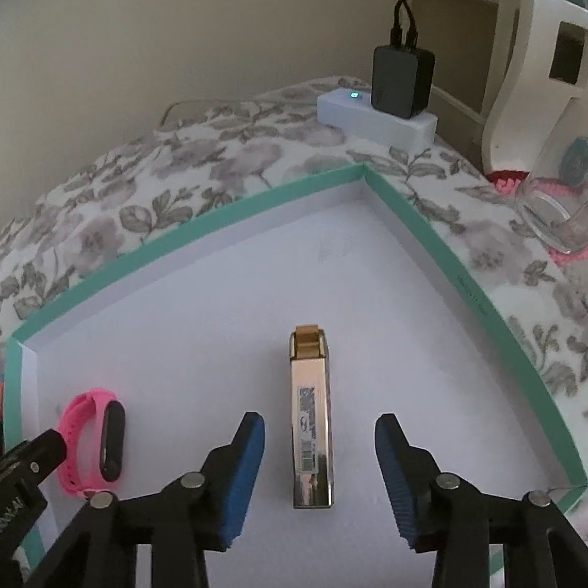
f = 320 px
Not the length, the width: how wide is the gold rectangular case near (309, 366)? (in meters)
0.016 m
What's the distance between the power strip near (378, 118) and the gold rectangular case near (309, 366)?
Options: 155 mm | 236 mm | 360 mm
236 mm
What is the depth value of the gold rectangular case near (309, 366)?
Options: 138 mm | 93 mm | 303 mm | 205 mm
138 mm
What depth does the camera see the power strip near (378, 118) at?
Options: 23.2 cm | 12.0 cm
23.2 cm
